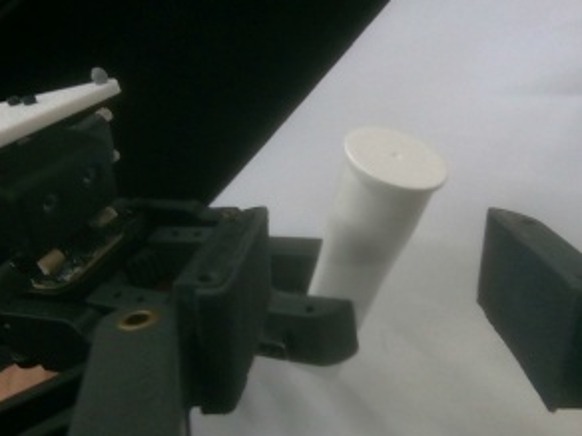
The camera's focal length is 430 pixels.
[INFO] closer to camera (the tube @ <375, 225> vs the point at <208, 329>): point at <208, 329>
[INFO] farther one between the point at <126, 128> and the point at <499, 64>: point at <126, 128>
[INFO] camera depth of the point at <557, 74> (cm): 25
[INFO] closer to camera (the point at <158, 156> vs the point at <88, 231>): point at <88, 231>
